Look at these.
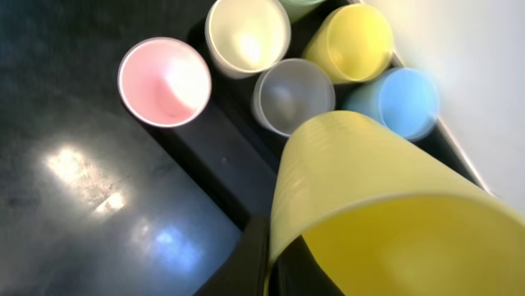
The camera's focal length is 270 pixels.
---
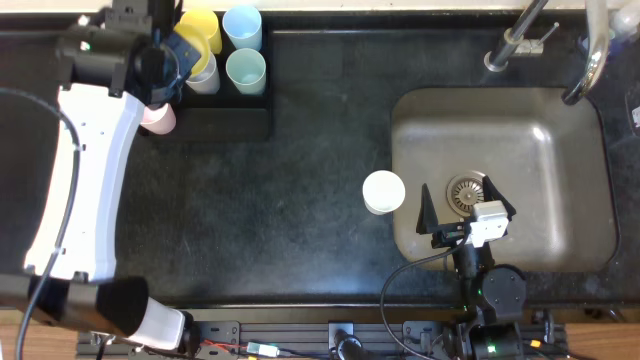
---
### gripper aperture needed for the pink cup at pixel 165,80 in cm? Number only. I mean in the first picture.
7.3

